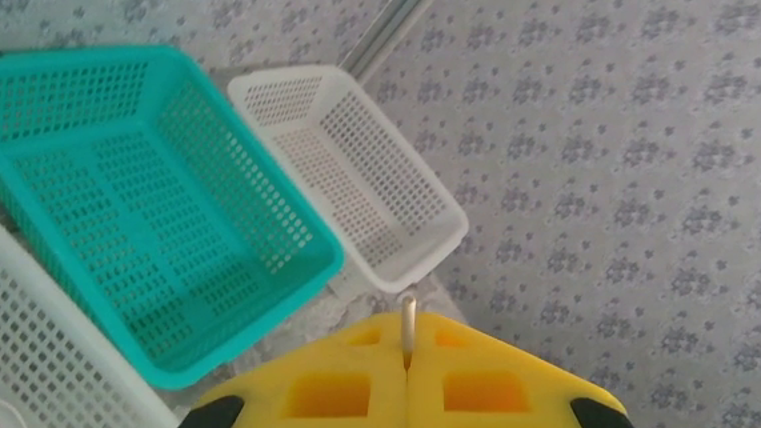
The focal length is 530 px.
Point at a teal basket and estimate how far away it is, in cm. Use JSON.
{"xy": [156, 210], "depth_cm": 60.4}
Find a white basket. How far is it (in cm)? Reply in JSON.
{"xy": [393, 216], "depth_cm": 85.0}
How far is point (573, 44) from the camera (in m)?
0.750
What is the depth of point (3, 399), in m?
0.405
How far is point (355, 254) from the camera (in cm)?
61.3
